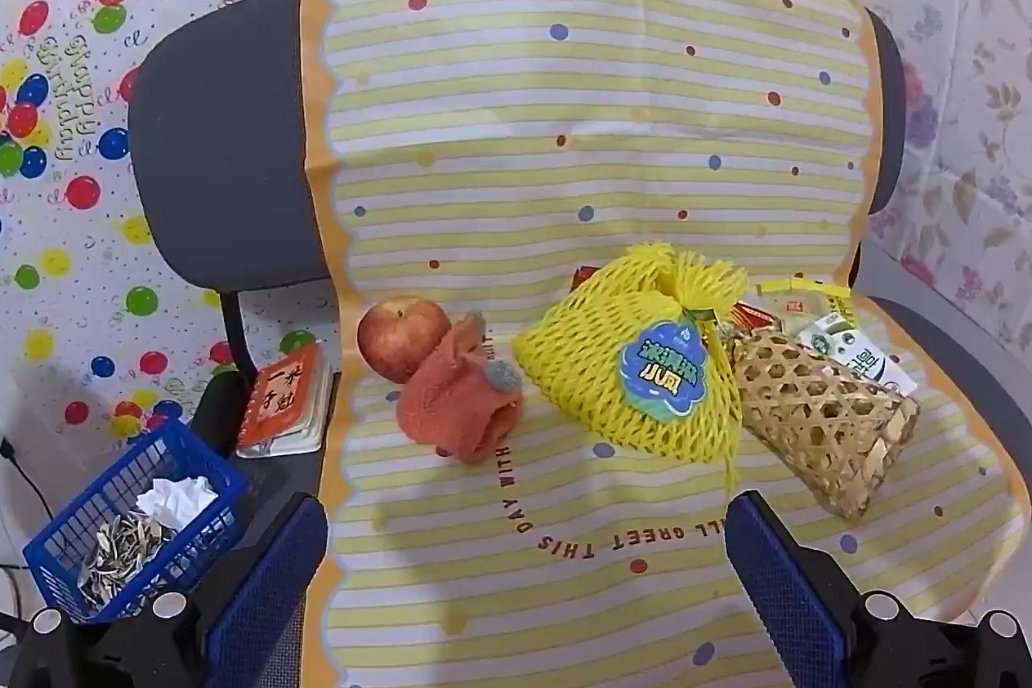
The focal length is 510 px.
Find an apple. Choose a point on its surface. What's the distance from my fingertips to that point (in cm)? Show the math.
Where the fingertips would meet: pixel (521, 490), depth: about 13.1 cm
Apple: pixel (397, 334), depth: about 39.8 cm
Forward = object depth - fingertip depth = 39.8 - 13.1 = 26.7 cm
Right of the fingertips: about -10.1 cm
Down from the fingertips: about -5.4 cm
Straight-line distance = sqrt(forward^2 + right^2 + down^2) = sqrt(26.7^2 + (-10.1)^2 + (-5.4)^2) = 29.1 cm
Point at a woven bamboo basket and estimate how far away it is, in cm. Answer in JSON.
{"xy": [822, 416], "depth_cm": 27.9}
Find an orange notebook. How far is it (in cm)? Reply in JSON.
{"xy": [287, 404], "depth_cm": 38.2}
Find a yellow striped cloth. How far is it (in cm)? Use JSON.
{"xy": [520, 171], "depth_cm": 39.4}
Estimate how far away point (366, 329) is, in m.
0.40
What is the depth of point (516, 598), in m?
0.27
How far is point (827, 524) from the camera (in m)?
0.28
